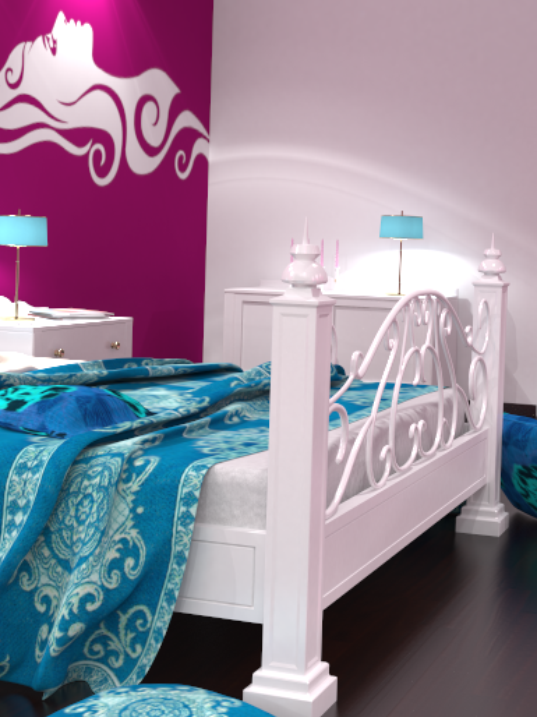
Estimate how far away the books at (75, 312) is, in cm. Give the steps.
Edges: (27, 311), (112, 316)
Real span ≈ 35.1 cm
Span in the image = √((112 − 27)² + (316 − 311)²) = 85 px
Focal length ≈ 1240 px
Distance = focal length × real span / span in the image = 1240 × 35.1 / 85 = 512.0 cm
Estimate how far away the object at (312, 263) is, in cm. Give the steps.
Edges: (312, 244), (312, 294)
Real span ≈ 27.0 cm
Span in the image = 294 − 244 = 50 px
Distance = focal length × real span / span in the image = 1240 × 27.0 / 50 = 669.6 cm
